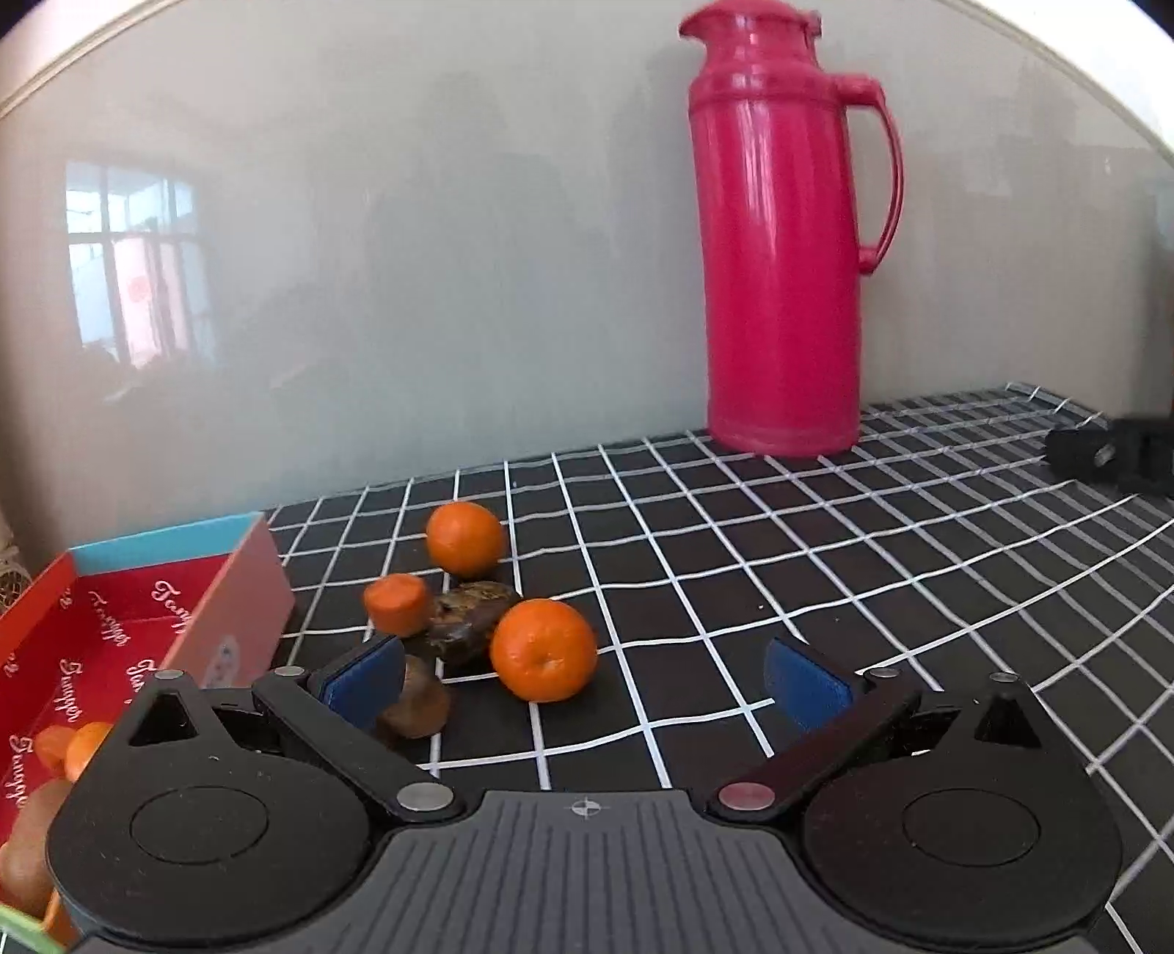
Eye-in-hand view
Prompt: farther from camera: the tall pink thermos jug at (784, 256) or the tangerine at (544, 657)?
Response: It would be the tall pink thermos jug.

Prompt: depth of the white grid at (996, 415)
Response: I'd estimate 444 millimeters.

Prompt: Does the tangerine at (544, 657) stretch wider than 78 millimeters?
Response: no

